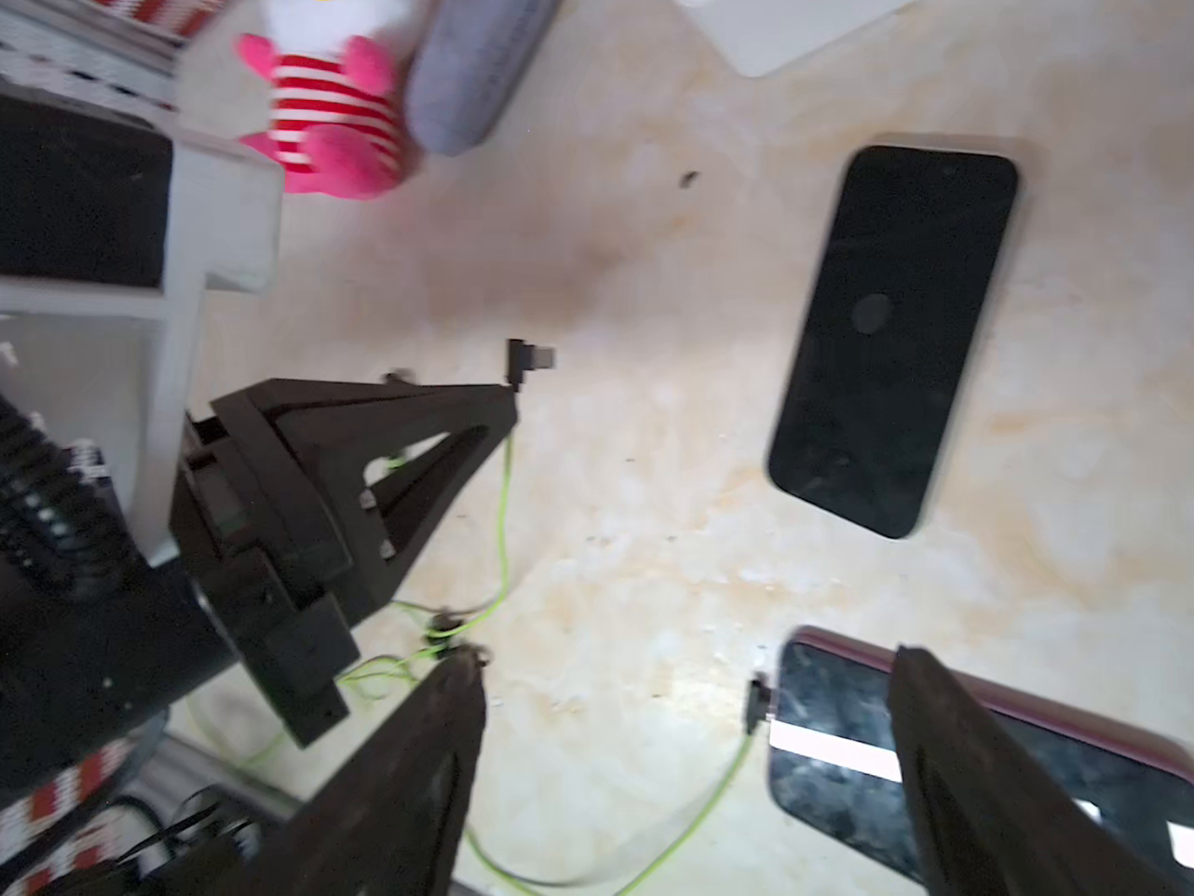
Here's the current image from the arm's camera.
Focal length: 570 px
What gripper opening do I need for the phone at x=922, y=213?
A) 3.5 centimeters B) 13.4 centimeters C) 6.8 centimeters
C)
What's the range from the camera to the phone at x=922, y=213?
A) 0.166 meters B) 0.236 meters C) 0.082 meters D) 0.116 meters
B)
